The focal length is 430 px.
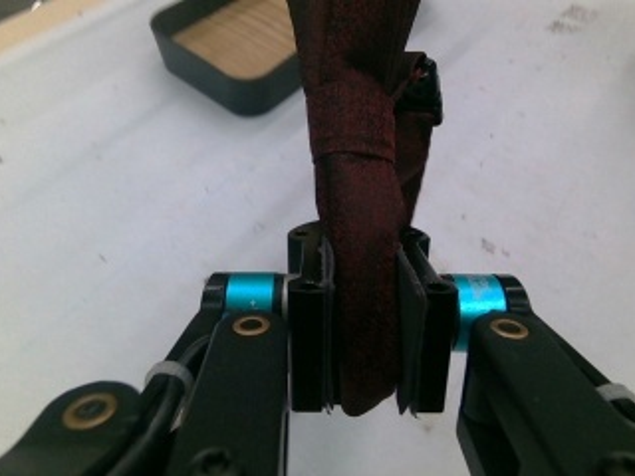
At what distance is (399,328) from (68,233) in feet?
0.68

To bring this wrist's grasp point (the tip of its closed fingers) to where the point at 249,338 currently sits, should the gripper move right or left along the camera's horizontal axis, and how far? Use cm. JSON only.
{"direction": "left", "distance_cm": 1.9}

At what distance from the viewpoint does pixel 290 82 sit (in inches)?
10.81

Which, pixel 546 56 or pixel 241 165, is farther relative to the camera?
pixel 546 56

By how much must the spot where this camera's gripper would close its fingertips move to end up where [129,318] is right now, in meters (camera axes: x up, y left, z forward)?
(-0.031, 0.098, 0.090)

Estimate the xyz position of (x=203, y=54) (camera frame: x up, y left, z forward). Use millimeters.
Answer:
(125, 77, 291)

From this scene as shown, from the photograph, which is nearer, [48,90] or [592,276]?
[592,276]

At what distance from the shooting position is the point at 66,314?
0.20 meters

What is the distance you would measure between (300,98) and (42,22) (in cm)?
24.1

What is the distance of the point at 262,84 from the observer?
10.05 inches

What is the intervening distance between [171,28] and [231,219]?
0.15 meters

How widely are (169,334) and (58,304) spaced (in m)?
0.06

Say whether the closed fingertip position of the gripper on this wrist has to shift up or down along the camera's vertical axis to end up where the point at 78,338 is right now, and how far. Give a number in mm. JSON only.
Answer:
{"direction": "down", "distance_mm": 39}

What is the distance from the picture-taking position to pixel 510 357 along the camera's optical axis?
61mm

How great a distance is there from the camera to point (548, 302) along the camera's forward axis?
0.701ft

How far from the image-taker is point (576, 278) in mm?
221

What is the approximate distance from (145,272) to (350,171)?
0.17 metres

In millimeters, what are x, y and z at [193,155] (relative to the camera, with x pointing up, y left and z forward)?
(49, 74, 257)

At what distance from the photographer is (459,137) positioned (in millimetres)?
271

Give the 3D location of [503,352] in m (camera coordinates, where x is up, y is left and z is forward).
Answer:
(-0.017, -0.027, 0.063)

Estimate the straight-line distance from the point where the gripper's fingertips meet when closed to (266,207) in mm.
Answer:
133

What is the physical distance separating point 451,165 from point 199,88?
0.553 feet

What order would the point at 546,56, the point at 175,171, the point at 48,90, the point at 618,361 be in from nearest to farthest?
the point at 618,361, the point at 175,171, the point at 48,90, the point at 546,56

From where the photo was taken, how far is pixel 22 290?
209mm

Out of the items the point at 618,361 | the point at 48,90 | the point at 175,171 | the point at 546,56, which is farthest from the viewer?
the point at 546,56

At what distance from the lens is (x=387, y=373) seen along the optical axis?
3.26 inches
